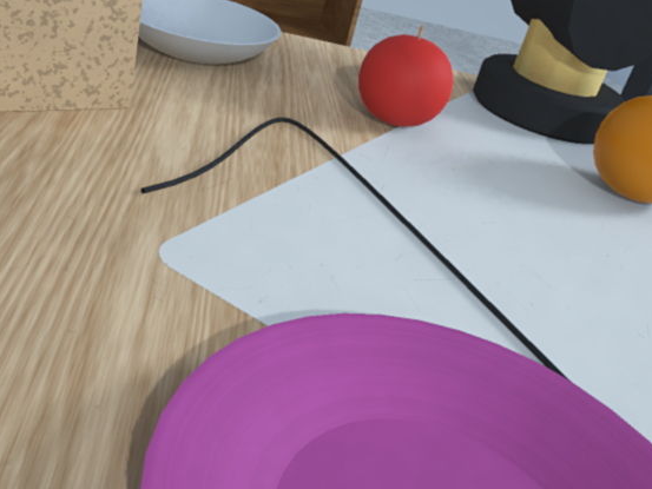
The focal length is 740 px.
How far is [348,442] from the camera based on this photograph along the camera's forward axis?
0.278m

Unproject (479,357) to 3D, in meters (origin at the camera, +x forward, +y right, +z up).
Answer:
(0.319, 0.065, -0.048)

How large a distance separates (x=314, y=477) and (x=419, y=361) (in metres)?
0.076

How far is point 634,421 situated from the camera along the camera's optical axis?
34.0 cm

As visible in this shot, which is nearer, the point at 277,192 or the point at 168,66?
the point at 277,192

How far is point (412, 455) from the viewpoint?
0.281 m

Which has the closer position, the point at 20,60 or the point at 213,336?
the point at 213,336

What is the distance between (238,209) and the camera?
1.364 ft

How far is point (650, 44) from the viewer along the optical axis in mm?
632

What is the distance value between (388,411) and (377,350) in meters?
0.026

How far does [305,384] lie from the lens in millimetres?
288

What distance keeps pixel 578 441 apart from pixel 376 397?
0.263ft

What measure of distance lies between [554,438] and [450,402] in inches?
1.65

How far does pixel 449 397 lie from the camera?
0.307 meters

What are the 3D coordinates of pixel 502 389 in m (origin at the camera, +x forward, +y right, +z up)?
(0.311, 0.073, -0.060)

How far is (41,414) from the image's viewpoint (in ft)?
0.848
